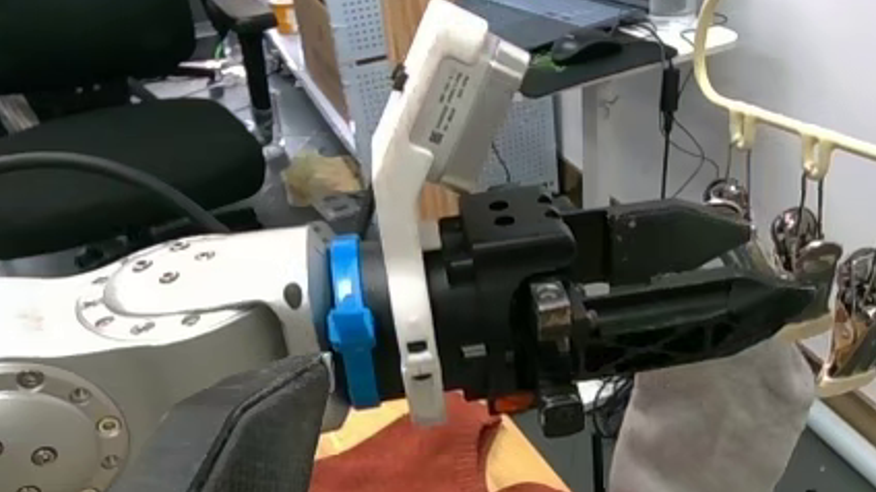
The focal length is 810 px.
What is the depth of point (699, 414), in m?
0.341
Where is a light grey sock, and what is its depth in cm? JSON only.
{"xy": [713, 443], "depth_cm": 34.7}
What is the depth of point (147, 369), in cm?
20.7
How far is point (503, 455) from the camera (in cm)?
49.9
